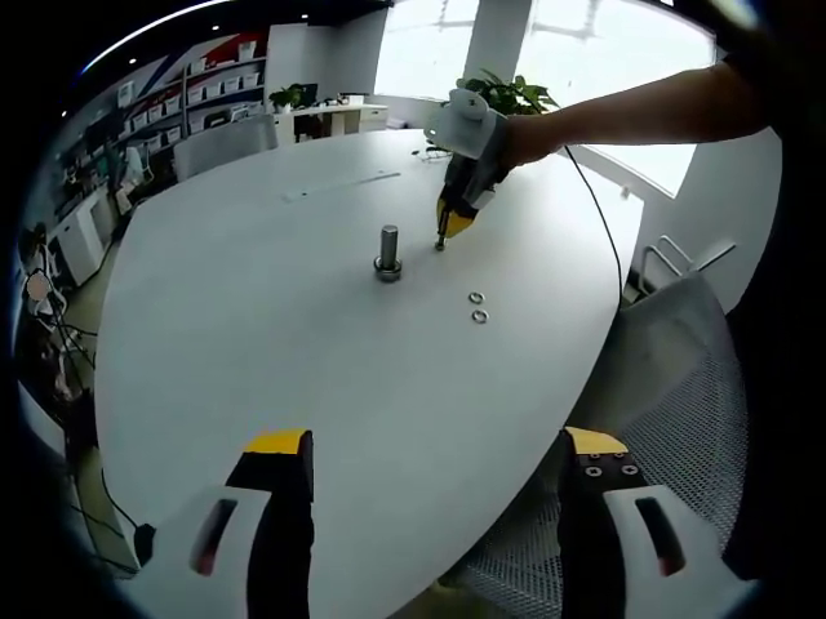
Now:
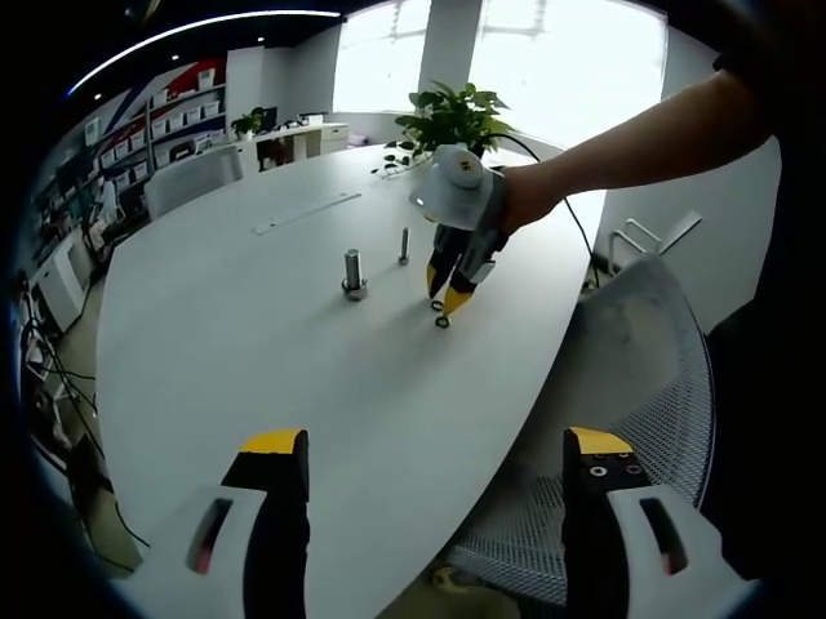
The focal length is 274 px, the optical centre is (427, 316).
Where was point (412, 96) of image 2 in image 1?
[459, 82]
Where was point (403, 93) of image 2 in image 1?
[450, 80]
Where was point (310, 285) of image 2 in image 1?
[338, 259]
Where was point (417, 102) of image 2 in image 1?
[464, 89]
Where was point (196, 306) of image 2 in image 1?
[213, 269]
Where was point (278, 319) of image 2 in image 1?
[299, 291]
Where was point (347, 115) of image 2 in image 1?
[389, 98]
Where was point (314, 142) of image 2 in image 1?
[352, 121]
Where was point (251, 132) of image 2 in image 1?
[289, 106]
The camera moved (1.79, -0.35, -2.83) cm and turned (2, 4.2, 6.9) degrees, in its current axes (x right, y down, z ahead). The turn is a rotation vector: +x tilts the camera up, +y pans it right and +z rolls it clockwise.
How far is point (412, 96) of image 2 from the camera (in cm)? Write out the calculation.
In image 1: (459, 82)
Lens distortion: too large to triangulate
Depth ≈ 76.7 cm
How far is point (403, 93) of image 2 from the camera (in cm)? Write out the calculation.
In image 1: (450, 80)
Lens distortion: too large to triangulate
Depth ≈ 265.8 cm
